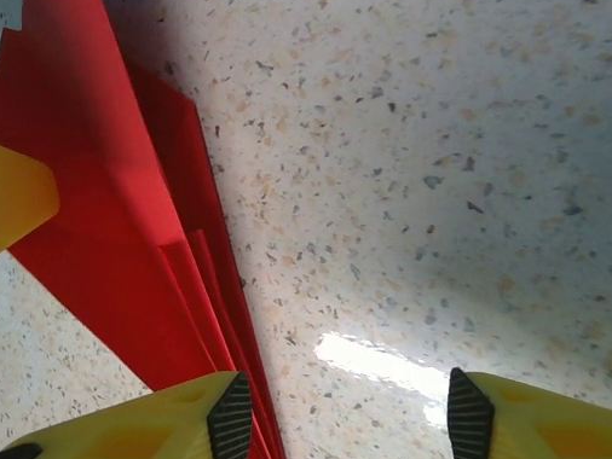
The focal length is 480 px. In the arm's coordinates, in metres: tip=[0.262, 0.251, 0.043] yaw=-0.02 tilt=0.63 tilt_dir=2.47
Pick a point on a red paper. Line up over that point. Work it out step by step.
Red paper: pixel (136, 254)
Going straight down, the gripper lands at: (416, 341)
Gap right in the image ≈ -0.104 m
Gap up in the image ≈ 0.016 m
Image right, in the arm's axes = (cos(yaw), sin(yaw)) = (cos(-0.02), sin(-0.02)) = (1.000, -0.020)
Image up, in the arm's axes = (-sin(yaw), cos(yaw)) = (0.020, 1.000)
Move = gap right × image right + gap up × image up = -0.104 × (1.000, -0.020) + 0.016 × (0.020, 1.000) = (-0.104, 0.018) m
Target = tip + move = (0.262, 0.251) + (-0.104, 0.018) = (0.158, 0.269) m
Length of the move = √((-0.104)² + 0.018²) = 0.106 m
Lined up to begin with (within 0.02 m)? 0.106 ≥ 0.02, so no
